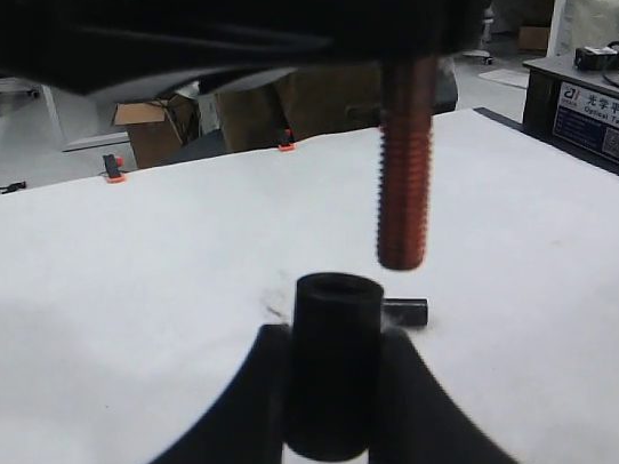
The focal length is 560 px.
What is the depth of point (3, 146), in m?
2.750
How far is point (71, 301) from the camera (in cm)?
42.1
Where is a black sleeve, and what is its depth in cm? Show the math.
Location: (334, 365)
Edge pixels: (324, 461), (342, 274)
Size in the image = sqrt((342 - 324)^2 + (461 - 274)^2) = 188 px
Real size ≈ 3.6 cm
Depth = focal length * real size / size in the image = 560 * 3.6 / 188 = 10.7 cm
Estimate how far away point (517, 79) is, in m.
3.357
